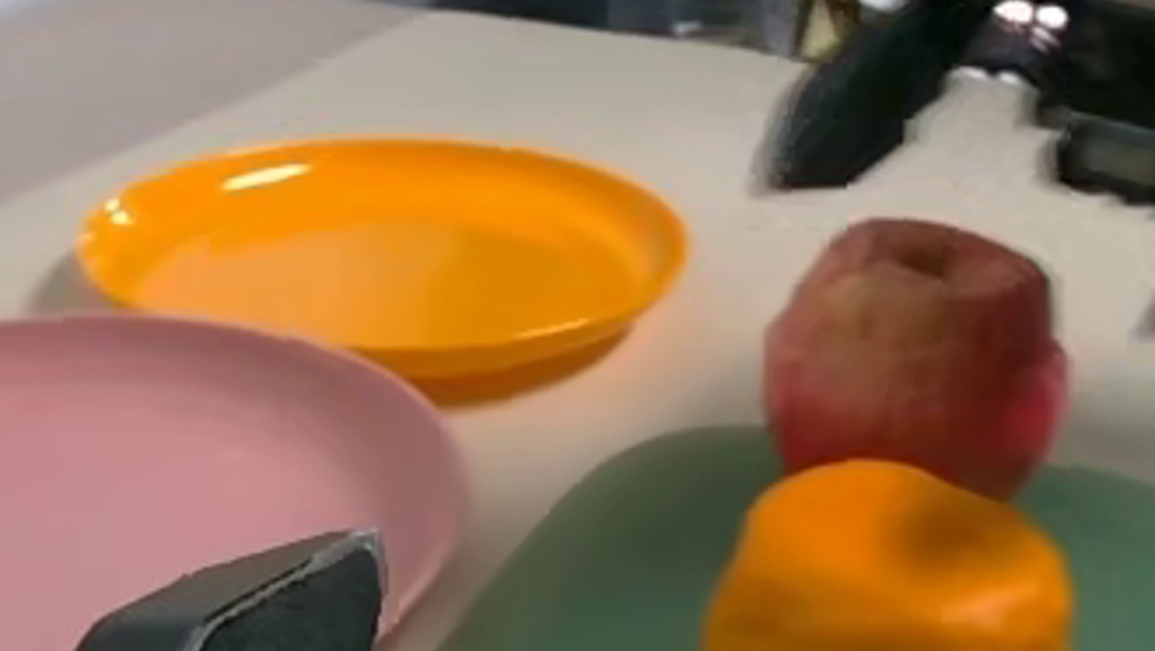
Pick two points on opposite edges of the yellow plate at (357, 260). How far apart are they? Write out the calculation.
True span ≈ 19.0 cm
Endpoints: (82, 260), (680, 260)
Span in the image = 680 − 82 = 598 px
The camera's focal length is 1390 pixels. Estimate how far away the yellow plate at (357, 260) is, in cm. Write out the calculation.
Depth = focal length × true span / span in the image = 1390 × 19.0 / 598 = 44.2 cm
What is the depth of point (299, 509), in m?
0.333
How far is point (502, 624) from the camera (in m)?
0.301
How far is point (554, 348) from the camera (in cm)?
40.9
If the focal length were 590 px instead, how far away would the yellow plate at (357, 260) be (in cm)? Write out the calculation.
Depth = focal length × true span / span in the image = 590 × 19.0 / 598 = 18.7 cm
